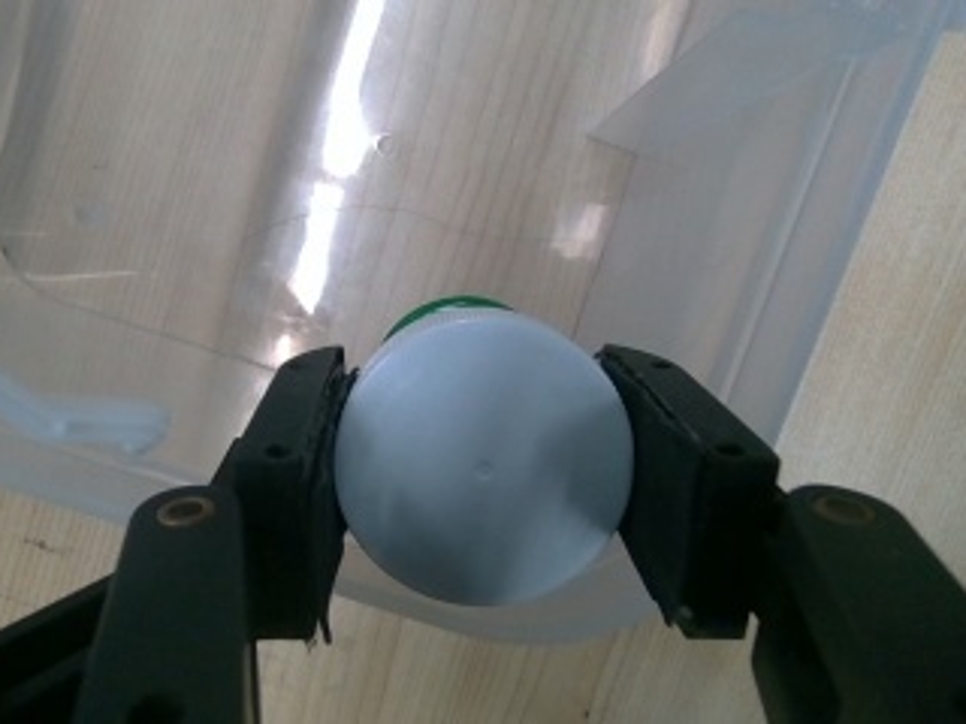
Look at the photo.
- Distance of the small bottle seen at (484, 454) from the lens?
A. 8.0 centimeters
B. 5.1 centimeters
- A. 8.0 centimeters
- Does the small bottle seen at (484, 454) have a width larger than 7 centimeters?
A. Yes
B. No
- B. No
